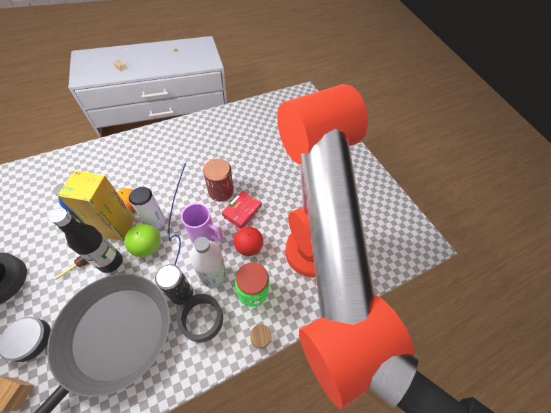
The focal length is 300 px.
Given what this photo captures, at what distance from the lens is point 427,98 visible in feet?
7.330

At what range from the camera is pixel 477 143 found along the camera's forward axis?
200.8 centimetres

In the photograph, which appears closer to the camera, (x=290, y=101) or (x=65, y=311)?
(x=290, y=101)

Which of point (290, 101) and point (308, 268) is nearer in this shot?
point (290, 101)

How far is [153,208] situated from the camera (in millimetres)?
718

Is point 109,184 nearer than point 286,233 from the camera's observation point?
Yes

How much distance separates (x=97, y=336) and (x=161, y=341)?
148mm

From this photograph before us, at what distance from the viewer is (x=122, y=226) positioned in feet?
2.460

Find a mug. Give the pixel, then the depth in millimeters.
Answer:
(198,218), 775 millimeters

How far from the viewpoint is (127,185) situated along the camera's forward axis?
865mm

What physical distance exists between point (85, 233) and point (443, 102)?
96.64 inches

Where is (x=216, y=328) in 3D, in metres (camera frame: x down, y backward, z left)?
(0.261, -0.630, 0.126)

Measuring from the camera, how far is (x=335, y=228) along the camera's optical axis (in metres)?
0.412

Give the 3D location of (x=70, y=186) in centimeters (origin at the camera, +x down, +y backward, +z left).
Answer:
(-4.3, -62.6, 43.5)

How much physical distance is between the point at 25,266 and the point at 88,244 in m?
0.255

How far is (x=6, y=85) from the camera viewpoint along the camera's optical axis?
205.1 cm

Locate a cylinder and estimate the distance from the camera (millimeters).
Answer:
(260, 336), 643 millimeters

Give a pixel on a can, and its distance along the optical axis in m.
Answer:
(173,283), 0.587 m

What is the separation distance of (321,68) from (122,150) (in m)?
1.905

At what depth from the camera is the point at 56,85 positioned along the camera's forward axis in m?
2.081
